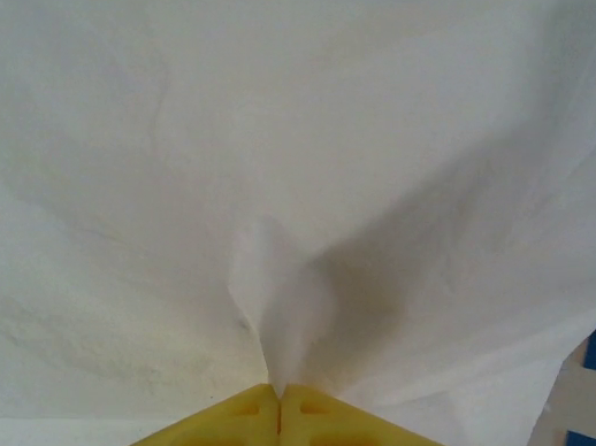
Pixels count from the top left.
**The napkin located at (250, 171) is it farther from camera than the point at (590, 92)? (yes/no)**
no

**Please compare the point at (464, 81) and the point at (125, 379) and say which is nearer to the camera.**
the point at (125, 379)

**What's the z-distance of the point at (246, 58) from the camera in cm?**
around 17.4cm

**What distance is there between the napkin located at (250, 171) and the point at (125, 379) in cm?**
around 8.4cm

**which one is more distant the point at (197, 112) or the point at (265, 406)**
the point at (197, 112)

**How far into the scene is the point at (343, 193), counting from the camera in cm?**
around 17.7cm

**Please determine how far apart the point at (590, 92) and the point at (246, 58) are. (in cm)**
around 15.2cm

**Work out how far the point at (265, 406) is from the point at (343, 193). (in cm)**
around 11.0cm

